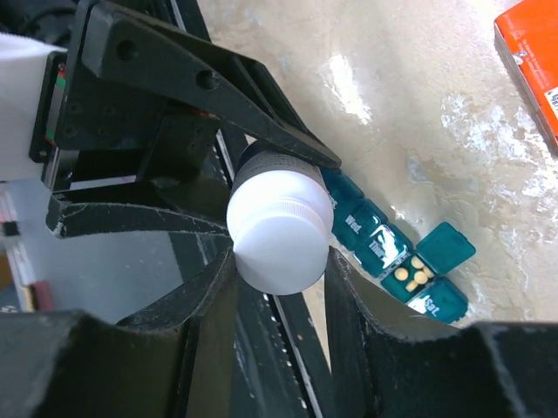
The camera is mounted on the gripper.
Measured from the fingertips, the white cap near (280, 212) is 1 in away.
